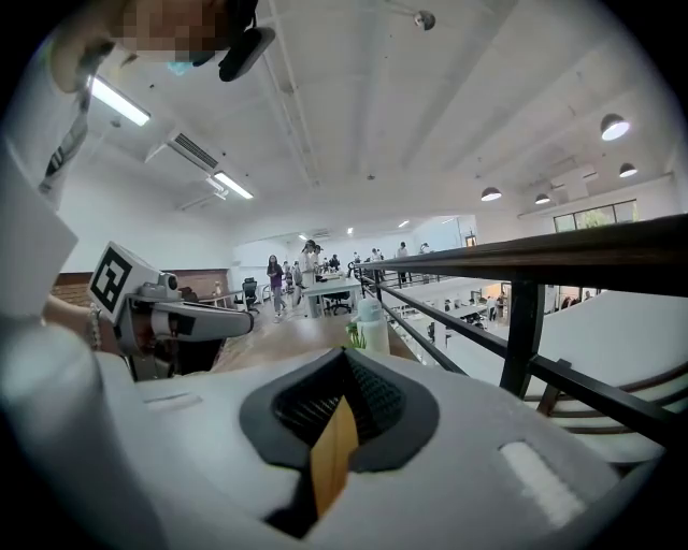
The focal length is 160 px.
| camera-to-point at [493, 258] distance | 0.25 m |
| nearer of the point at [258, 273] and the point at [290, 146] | the point at [290, 146] |
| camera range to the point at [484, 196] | 2.61 m |
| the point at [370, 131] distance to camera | 2.46 m |
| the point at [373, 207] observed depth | 4.07 m |
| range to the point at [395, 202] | 3.98 m |
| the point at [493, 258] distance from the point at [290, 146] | 3.46 m |
